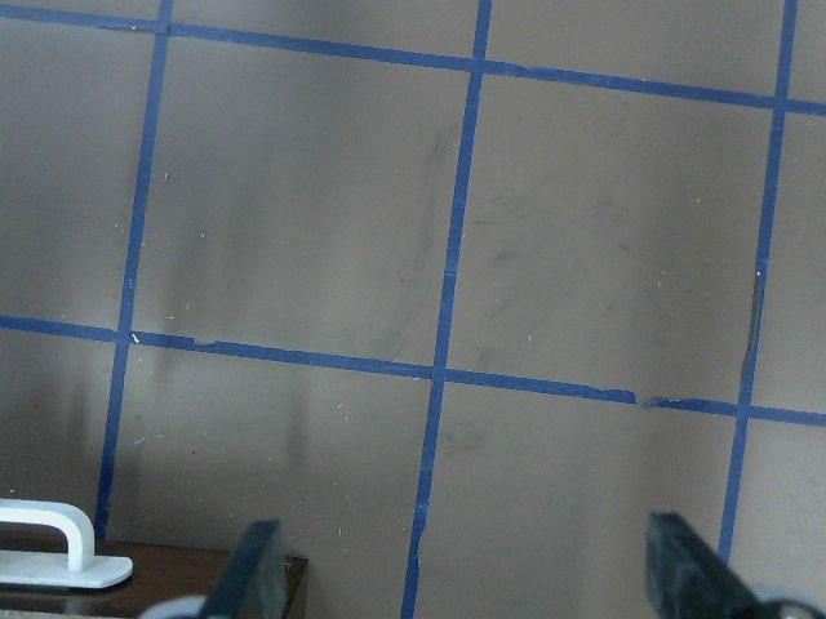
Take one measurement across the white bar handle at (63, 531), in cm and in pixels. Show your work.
Real size ≈ 5.2 cm
Opposite edges: (18, 499), (93, 553)
Size in pixels = √((93 − 18)² + (553 − 499)²) = 92 px
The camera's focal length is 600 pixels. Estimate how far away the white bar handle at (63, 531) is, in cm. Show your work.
Depth = focal length × real size / size in pixels = 600 × 5.2 / 92 = 33.9 cm
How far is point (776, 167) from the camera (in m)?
0.46
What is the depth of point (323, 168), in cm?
45.5
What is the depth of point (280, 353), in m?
0.46
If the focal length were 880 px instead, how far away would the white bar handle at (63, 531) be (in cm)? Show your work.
Depth = focal length × real size / size in pixels = 880 × 5.2 / 92 = 49.7 cm
